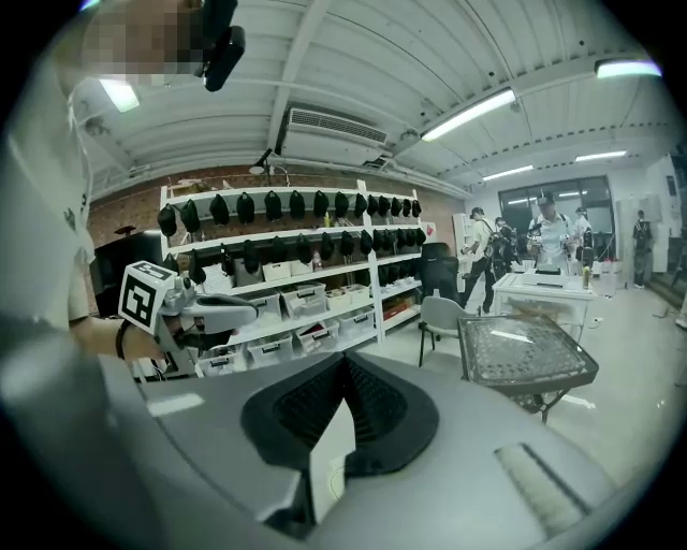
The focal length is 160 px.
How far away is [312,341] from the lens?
1.52 meters

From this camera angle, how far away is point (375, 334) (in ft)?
6.22

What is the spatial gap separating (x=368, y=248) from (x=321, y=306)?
2.583 ft

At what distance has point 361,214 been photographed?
5.532 ft

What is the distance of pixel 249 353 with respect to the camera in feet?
4.57

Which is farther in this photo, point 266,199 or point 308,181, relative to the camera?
point 308,181

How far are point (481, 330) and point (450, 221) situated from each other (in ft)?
13.17

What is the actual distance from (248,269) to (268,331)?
23.16 inches

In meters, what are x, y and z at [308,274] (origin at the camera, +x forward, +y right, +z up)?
(1.504, -0.351, -0.010)

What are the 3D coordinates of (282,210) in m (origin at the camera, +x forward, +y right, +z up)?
(1.871, -0.786, 0.794)

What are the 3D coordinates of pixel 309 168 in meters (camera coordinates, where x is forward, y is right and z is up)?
(2.055, -0.517, 1.515)

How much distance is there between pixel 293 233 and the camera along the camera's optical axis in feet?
4.53

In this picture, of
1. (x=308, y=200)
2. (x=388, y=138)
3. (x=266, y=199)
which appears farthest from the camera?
(x=388, y=138)

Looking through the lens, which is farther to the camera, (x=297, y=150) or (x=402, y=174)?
(x=402, y=174)

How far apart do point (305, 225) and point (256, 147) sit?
1.41 m

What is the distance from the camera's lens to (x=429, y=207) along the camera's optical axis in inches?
131.25

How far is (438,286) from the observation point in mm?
1681

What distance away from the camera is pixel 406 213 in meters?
2.04

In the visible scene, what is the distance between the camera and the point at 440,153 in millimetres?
2330

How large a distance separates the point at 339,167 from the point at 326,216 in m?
0.99

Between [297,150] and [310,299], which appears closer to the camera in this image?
[310,299]

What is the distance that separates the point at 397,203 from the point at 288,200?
132.1 cm

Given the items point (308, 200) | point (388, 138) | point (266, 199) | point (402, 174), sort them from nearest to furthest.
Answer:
point (266, 199), point (308, 200), point (388, 138), point (402, 174)
